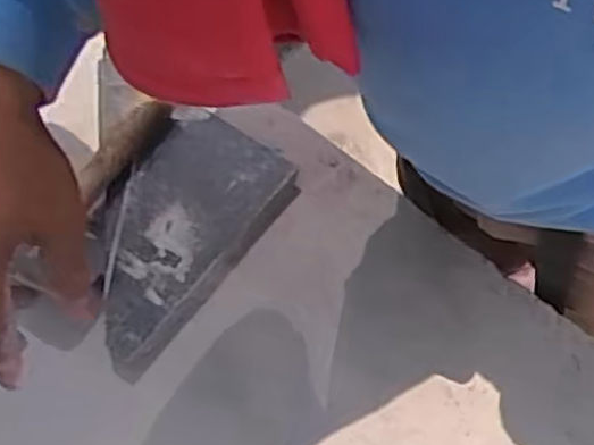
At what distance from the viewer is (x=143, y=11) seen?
30.3 centimetres

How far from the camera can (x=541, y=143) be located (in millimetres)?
360

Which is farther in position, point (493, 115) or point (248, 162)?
point (248, 162)

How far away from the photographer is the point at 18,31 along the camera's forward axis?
0.46 m

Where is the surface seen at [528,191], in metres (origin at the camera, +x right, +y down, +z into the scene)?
(0.125, -0.018, 0.420)

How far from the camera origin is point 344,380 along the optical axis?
2.151 feet

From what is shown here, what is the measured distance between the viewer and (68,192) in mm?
486

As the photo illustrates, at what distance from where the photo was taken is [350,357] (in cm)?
66.6

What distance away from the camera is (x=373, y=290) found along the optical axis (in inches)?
27.16

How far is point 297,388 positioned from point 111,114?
32.6cm

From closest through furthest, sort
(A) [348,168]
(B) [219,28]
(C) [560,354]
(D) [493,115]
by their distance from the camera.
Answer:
(B) [219,28] < (D) [493,115] < (C) [560,354] < (A) [348,168]

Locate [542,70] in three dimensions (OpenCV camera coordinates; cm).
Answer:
(9.4, -6.0, 30.0)

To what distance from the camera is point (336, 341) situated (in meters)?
0.68

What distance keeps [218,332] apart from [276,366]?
63 mm

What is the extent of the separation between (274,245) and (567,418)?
298 millimetres

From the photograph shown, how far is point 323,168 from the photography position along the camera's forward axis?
755 mm

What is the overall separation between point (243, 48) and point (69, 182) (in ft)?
0.72

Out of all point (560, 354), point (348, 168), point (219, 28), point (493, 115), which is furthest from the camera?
point (348, 168)

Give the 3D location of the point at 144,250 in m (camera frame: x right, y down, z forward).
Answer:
(-0.126, 0.027, 0.746)

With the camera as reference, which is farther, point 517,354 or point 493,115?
point 517,354

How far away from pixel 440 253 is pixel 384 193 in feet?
0.26

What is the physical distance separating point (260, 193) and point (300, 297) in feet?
0.34

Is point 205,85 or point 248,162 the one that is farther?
point 248,162
